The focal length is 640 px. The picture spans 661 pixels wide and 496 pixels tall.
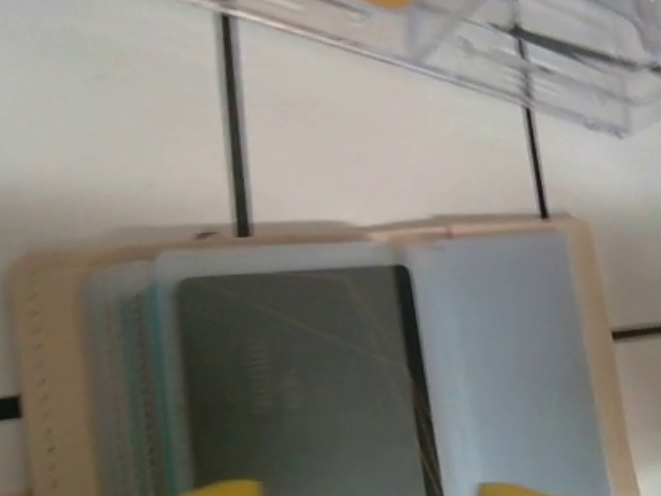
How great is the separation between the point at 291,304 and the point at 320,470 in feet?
0.113

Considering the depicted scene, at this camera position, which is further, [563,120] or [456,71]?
[563,120]

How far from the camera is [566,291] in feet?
0.615

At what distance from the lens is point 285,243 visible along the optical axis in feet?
0.476

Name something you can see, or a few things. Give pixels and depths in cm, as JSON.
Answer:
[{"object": "grey card", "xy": [306, 437], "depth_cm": 12.8}]

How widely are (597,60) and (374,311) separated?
0.142 metres

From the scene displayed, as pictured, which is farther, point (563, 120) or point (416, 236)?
point (563, 120)

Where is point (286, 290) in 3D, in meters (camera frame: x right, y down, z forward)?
(-0.009, 0.009, 0.132)

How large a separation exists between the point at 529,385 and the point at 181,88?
0.375 feet

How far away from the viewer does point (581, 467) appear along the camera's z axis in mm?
171

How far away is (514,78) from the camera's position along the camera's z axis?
198mm

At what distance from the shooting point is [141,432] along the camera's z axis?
117 mm

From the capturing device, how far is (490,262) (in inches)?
6.76

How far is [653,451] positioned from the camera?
0.199 metres

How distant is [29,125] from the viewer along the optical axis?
0.405ft

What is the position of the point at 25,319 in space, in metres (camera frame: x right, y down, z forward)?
(-0.054, 0.013, 0.115)

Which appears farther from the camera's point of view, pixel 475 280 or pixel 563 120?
pixel 563 120

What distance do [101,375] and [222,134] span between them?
0.189ft
